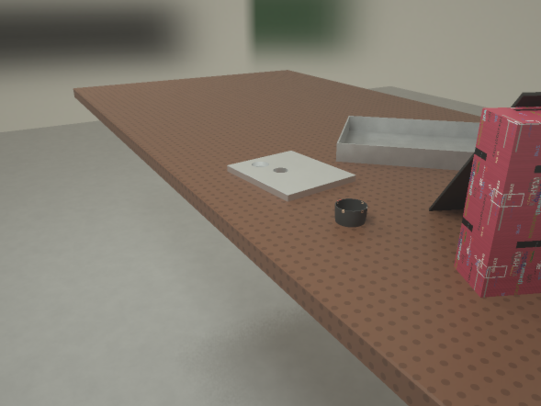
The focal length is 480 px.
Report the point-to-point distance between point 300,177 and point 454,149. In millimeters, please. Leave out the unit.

354

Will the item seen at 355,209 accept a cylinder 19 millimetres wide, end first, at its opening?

yes

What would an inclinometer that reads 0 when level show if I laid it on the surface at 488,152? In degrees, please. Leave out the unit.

90

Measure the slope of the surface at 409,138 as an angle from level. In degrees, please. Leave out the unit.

1

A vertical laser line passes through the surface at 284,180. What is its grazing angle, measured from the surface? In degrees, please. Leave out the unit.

90

